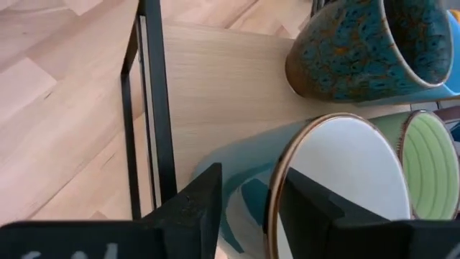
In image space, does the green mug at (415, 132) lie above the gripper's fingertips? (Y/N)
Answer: Y
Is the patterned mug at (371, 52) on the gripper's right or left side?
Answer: right
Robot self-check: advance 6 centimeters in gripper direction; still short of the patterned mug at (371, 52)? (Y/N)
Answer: Y
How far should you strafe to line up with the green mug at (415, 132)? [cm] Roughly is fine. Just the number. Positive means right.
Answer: 14
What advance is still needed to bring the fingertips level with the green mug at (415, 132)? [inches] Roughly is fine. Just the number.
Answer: 3
